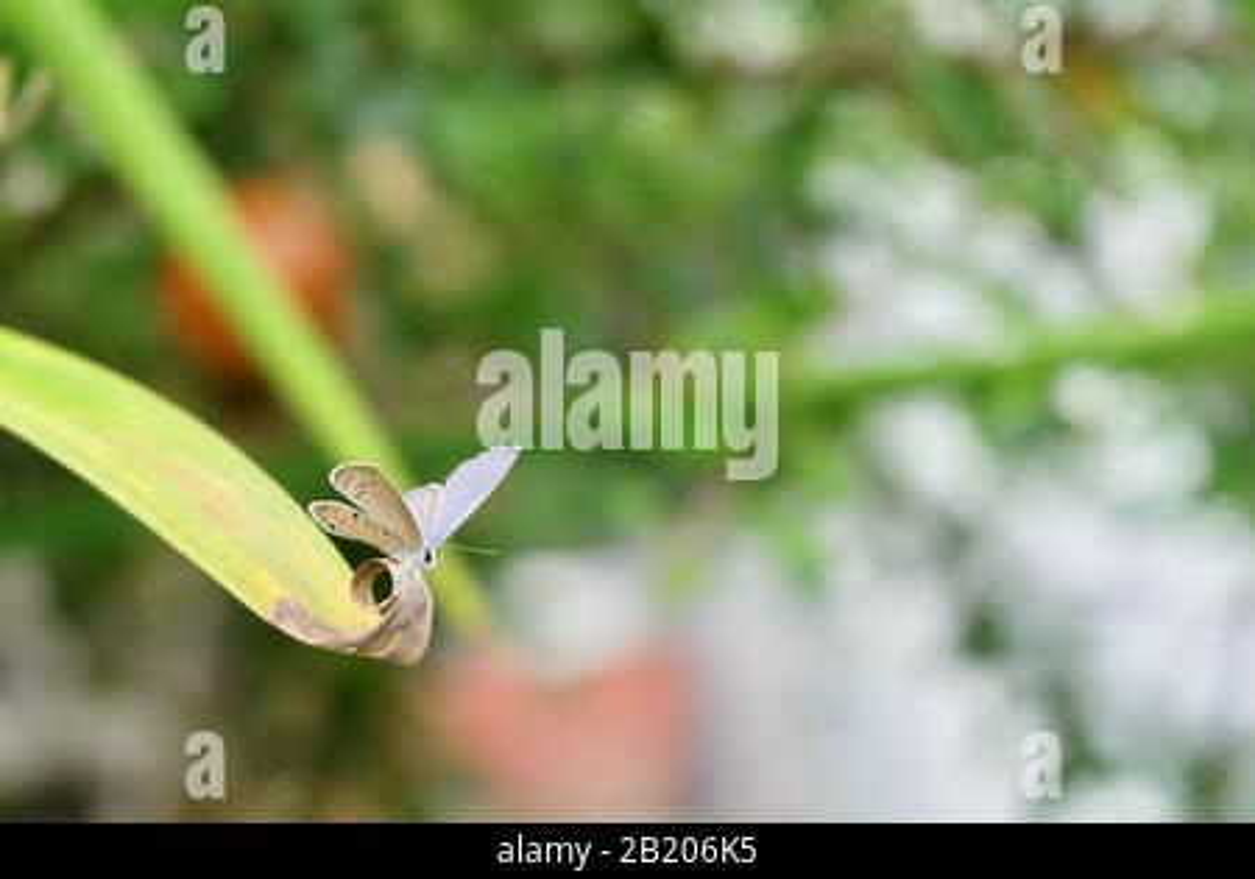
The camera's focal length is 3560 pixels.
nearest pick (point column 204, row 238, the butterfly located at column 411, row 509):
butterfly located at column 411, row 509
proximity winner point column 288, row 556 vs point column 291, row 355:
point column 288, row 556
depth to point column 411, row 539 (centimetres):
39.7
